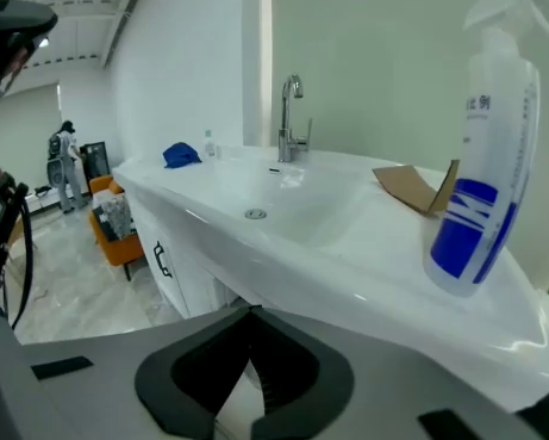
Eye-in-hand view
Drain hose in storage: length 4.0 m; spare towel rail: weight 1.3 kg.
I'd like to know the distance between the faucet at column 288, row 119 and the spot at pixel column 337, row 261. about 21.1 inches
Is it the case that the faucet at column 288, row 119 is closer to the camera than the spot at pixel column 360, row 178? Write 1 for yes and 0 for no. 0
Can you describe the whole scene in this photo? A glossy white sink with a chrome tap fills much of the view, with a white and blue bottle, a piece of brown cardboard and a dark blue cloth-like item on it. In the background, a person stands near an orange chair in a bright room with a shiny floor. Part of a gripper can be seen along the bottom edge.
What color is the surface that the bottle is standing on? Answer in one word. White
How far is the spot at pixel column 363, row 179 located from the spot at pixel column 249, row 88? about 24.8 inches
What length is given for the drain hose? The drain hose is given as 4.0 m long.
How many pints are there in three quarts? There are six pints in three quarts.
